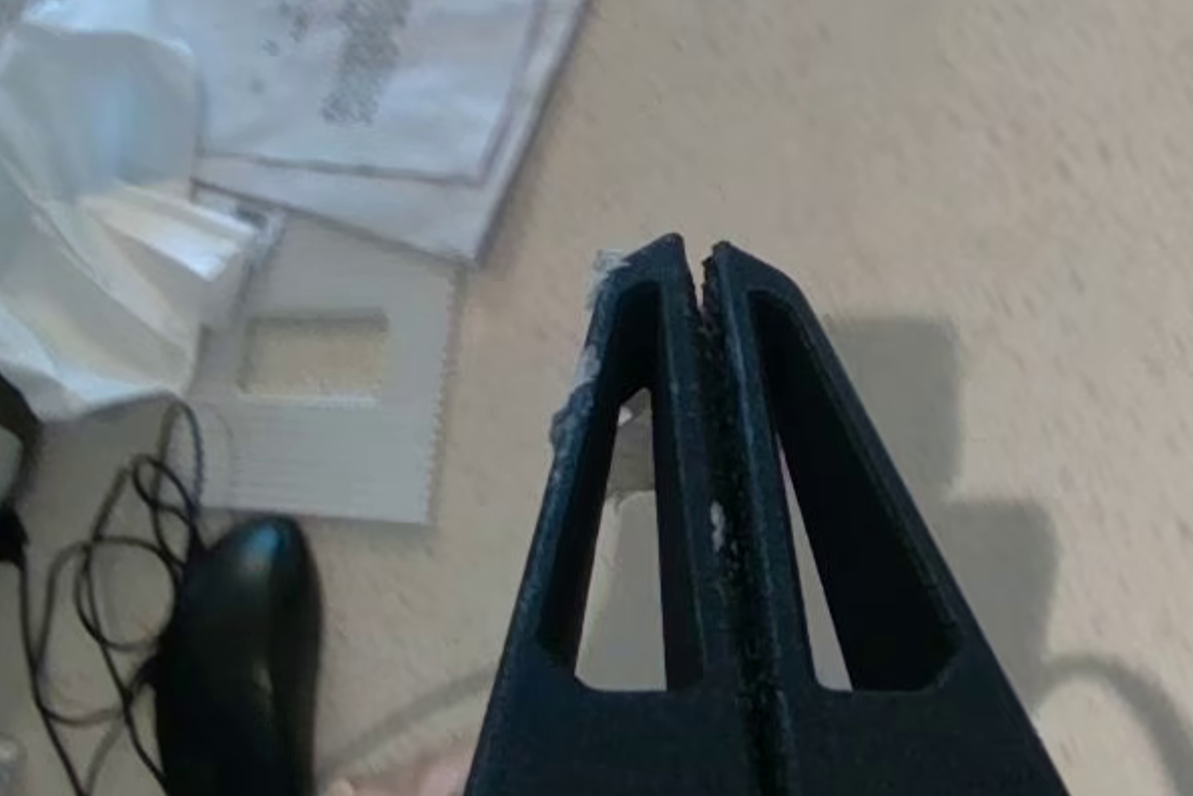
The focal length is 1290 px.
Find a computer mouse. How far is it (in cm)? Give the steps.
Position in the image: (240, 638)
Edge pixels: (155, 671), (316, 679)
Apparent span = sqrt((316 - 155)**2 + (679 - 671)**2) = 161 px
Physical span ~ 6.4 cm
Depth = focal length * physical span / apparent span = 1290 * 6.4 / 161 = 51.3 cm
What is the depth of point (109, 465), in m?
0.568
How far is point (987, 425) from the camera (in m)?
0.394
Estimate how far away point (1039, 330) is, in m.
0.392
